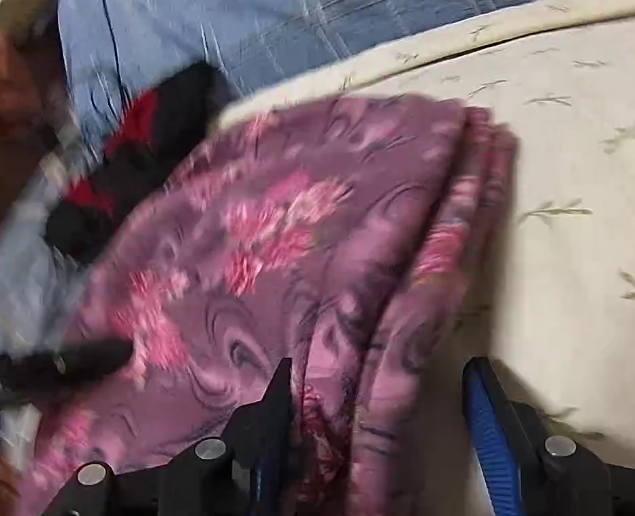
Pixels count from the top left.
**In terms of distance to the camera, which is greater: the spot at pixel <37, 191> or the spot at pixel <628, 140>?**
the spot at pixel <37, 191>

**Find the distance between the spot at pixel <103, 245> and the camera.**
50.7 cm

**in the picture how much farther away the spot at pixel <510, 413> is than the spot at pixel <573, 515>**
2.8 cm

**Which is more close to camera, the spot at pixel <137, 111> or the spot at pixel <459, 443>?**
the spot at pixel <459, 443>

